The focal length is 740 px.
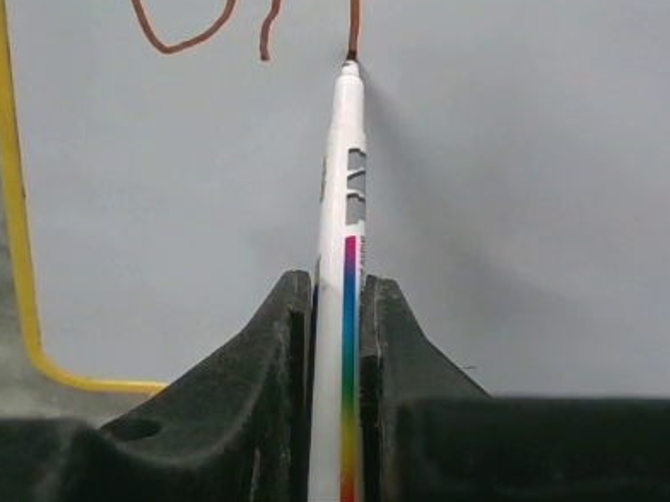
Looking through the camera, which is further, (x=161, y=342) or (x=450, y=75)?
(x=161, y=342)

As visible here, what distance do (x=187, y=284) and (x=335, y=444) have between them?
0.161 metres

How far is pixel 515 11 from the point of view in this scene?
20.0 centimetres

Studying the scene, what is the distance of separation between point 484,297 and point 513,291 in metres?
0.011

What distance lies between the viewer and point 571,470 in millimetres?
33

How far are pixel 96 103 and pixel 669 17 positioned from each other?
166 mm

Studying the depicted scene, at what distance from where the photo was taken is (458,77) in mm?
214

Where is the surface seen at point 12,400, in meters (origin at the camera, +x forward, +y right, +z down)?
(0.319, -0.134, 0.062)

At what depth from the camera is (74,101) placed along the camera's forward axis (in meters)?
0.213

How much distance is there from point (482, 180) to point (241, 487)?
0.188 metres

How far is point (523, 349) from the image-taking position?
30.7 centimetres

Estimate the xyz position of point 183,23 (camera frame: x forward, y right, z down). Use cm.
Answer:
(19.9, -4.1, -6.2)

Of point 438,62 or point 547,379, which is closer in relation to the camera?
point 438,62

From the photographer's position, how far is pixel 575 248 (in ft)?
0.875

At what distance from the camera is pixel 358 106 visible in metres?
0.185

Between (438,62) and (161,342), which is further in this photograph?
(161,342)

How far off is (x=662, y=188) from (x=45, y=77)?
19.9 cm

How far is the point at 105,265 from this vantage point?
0.259 metres

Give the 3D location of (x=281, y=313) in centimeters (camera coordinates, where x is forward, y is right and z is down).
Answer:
(12.5, -0.9, 1.0)

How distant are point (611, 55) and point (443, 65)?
0.050 meters

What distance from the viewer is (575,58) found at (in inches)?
8.30

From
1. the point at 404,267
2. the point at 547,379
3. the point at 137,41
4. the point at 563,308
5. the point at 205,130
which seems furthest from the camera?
the point at 547,379

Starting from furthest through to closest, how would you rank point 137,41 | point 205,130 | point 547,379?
point 547,379
point 205,130
point 137,41
